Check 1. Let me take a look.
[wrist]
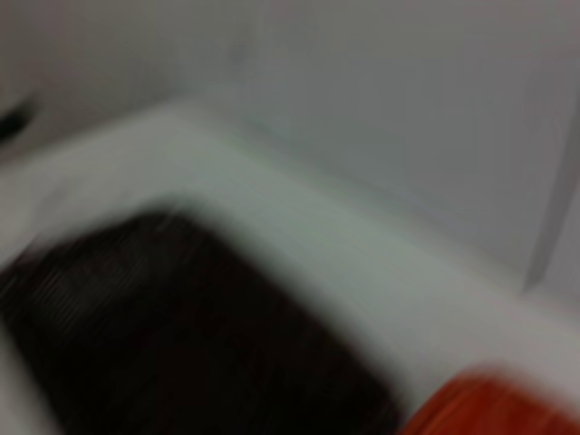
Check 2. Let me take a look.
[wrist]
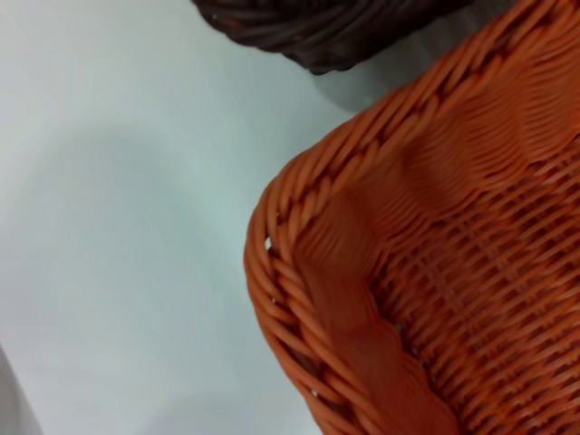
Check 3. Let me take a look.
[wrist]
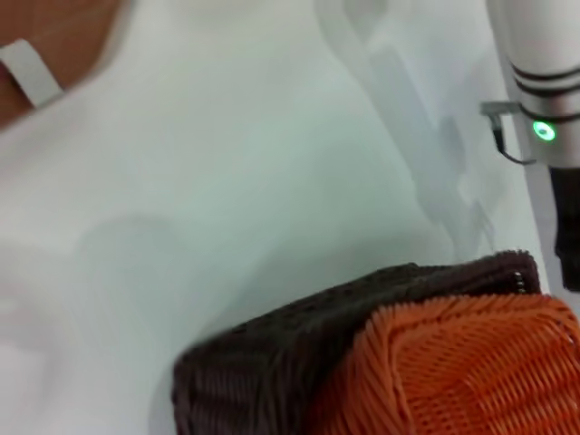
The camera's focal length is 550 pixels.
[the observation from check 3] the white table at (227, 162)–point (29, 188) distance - 11.6 centimeters.
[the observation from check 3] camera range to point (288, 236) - 37.4 centimeters.
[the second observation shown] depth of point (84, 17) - 27.6 centimeters.
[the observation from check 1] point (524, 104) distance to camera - 46.1 centimeters.
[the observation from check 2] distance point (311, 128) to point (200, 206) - 6.4 centimeters.
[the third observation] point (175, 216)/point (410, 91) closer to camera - Point (175, 216).
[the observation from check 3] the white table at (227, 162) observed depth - 33.1 centimeters.
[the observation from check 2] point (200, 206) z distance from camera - 26.1 centimeters.
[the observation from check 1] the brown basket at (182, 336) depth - 49.7 centimeters.
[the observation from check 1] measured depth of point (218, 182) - 68.0 centimeters.
